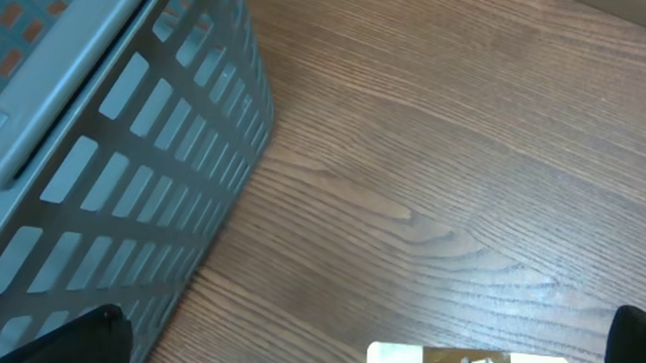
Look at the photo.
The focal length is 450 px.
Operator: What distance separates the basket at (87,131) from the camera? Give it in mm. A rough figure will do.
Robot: The basket at (87,131) sits about 157 millimeters away.
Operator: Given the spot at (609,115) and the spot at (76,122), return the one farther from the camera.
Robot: My answer is the spot at (609,115).
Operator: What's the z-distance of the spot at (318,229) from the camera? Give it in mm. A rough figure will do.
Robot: About 390 millimeters.
